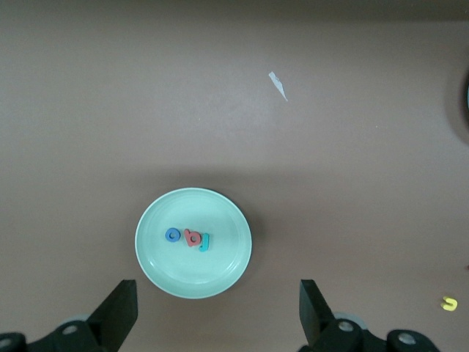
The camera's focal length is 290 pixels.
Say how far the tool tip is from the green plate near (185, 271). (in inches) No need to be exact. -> My estimate: 15 in.
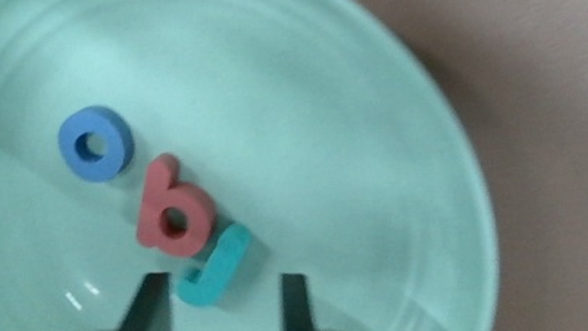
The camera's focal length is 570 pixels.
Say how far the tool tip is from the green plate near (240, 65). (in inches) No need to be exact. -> My estimate: 3 in.
